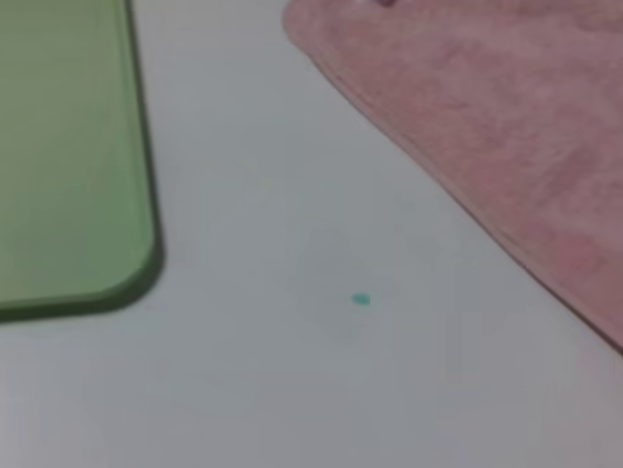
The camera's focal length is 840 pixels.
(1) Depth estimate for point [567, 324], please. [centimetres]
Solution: 40.8 centimetres
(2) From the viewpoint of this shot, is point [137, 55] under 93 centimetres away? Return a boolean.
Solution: true
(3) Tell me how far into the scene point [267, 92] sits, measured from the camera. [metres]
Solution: 0.460 metres
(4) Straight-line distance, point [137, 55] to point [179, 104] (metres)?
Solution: 0.040 metres
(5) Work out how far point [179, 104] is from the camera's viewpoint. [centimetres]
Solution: 44.6 centimetres
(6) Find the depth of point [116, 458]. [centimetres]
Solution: 33.8 centimetres
